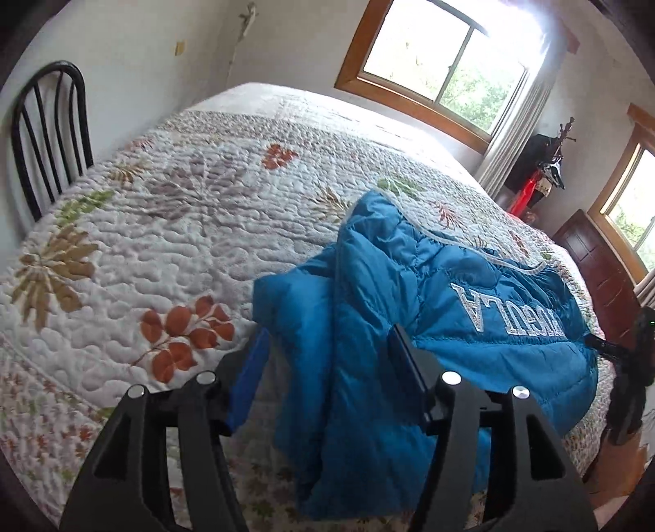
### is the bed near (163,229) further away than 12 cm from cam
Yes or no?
Yes

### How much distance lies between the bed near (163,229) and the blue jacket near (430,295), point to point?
~25.6 cm

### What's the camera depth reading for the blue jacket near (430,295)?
~17.5 cm

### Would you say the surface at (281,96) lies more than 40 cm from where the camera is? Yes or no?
Yes

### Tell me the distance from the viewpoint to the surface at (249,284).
~20.6 cm

